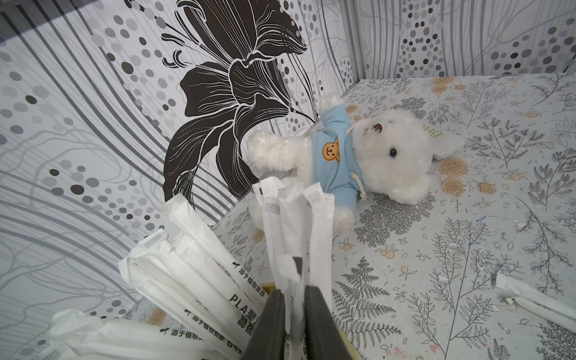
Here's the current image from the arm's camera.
Operator: Advance the TCP 0.44 meters along its approach direction: would it remain short of the teddy at pixel x=373, y=155?
Robot: nope
Operator: What left-right shift would put the TCP in line with the teddy at pixel x=373, y=155, in m?
Robot: right 0.115 meters
